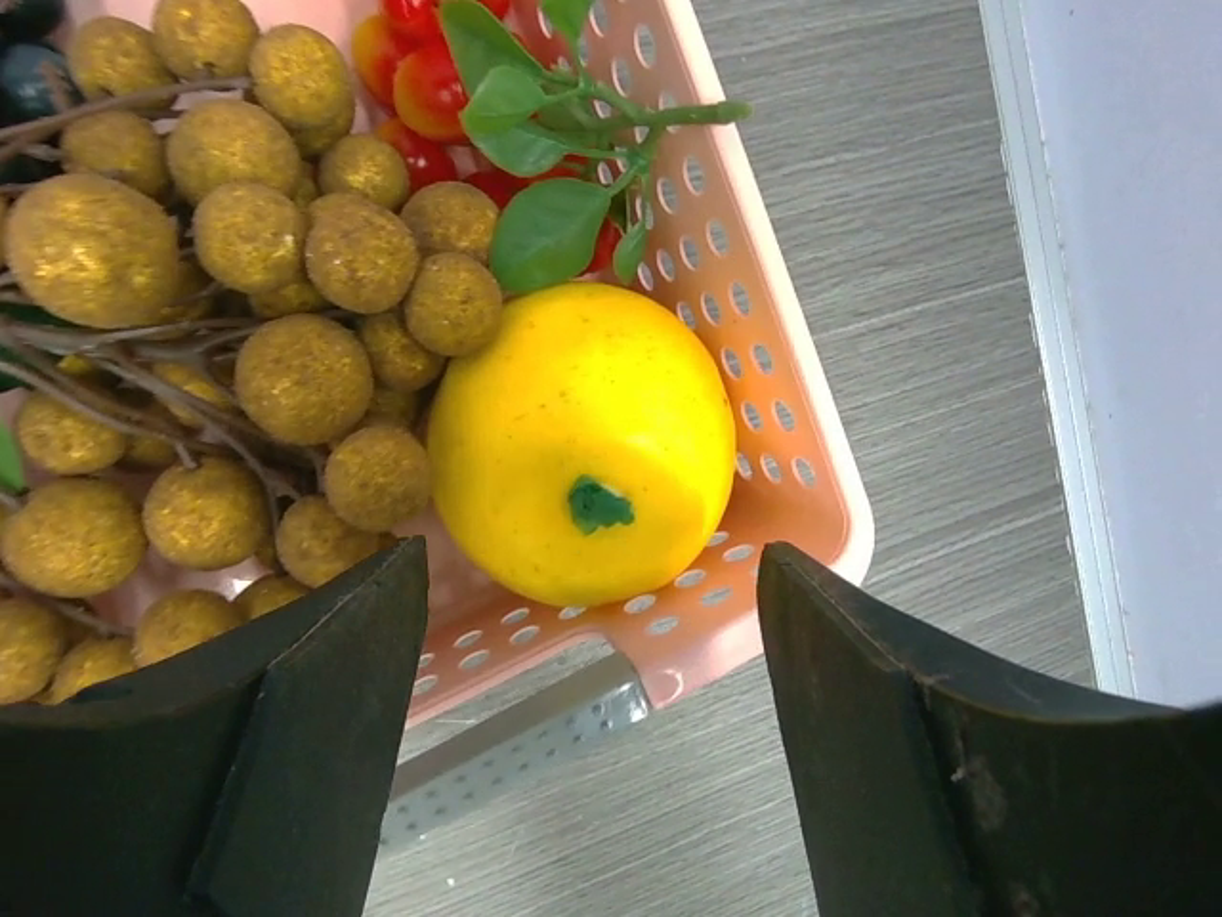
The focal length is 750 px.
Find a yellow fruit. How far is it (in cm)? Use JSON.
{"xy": [583, 469], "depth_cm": 16.2}
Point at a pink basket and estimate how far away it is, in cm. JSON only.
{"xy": [715, 266], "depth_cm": 17.4}
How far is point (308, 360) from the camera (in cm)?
15.0
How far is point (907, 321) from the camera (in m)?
0.268
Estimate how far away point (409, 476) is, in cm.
15.2
